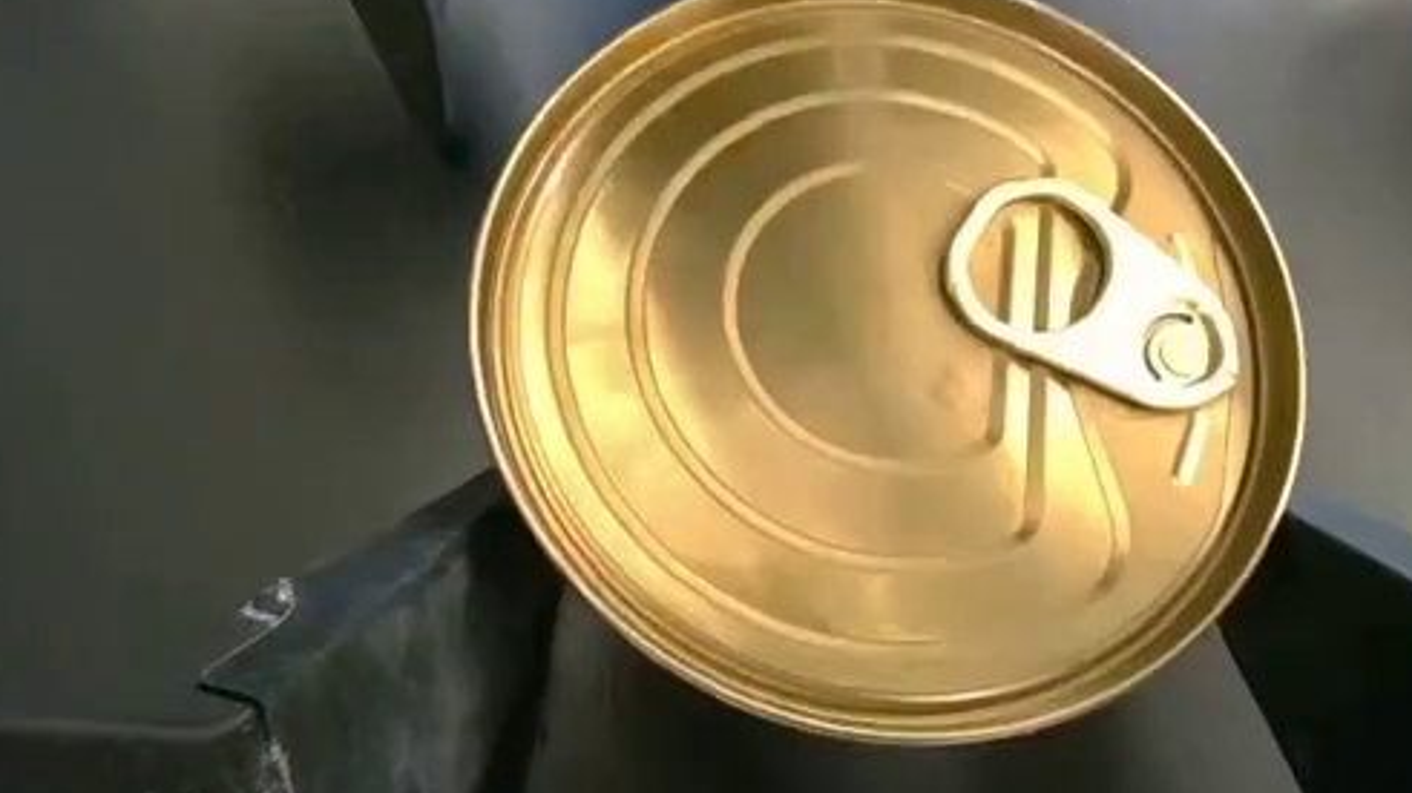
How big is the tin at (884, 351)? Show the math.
True span ~ 7.6 cm
Edges: (593, 60), (1181, 647)
Span in pixels = sqrt((1181 - 593)**2 + (647 - 60)**2) = 831 px
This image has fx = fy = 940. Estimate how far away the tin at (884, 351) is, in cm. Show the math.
Depth = focal length * true span / span in pixels = 940 * 7.6 / 831 = 8.6 cm
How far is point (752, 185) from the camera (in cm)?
9.1
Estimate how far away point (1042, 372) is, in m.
0.088
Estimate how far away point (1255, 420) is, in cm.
9.0
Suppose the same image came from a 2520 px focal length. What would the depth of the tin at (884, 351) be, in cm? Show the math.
Depth = focal length * true span / span in pixels = 2520 * 7.6 / 831 = 23.0 cm
